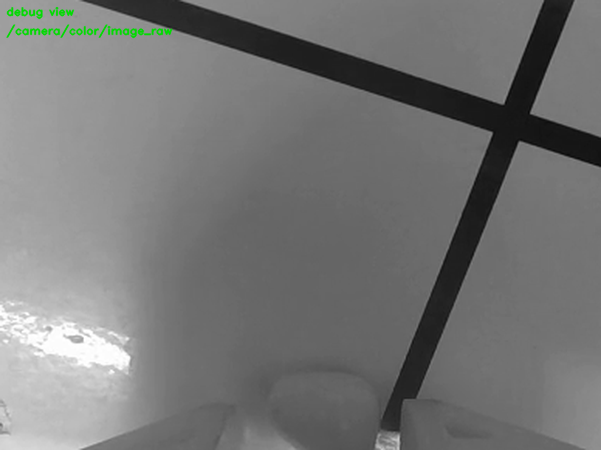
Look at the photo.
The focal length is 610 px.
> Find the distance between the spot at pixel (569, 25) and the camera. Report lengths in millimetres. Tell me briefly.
Roughly 82 mm from the viewpoint.
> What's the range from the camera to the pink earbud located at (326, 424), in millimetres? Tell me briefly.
I'd say 93 mm.
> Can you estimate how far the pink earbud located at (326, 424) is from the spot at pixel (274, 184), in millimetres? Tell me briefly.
They're about 37 mm apart.
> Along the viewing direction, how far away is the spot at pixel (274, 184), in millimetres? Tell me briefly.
Roughly 88 mm.
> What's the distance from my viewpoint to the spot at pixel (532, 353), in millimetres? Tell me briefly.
It's roughly 95 mm from the lens.
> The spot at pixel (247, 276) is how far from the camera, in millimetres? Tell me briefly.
The spot at pixel (247, 276) sits about 92 mm away.
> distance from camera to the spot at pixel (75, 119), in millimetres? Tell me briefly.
The depth is 86 mm.
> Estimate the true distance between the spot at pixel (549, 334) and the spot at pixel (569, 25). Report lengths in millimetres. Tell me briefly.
Best guess: 46 mm.
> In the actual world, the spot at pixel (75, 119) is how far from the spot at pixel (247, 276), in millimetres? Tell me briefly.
I get 33 mm.
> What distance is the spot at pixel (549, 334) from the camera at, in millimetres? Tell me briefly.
Roughly 94 mm from the viewpoint.
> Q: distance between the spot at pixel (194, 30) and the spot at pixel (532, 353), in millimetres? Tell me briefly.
They're about 70 mm apart.
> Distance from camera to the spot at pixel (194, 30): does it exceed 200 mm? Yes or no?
no
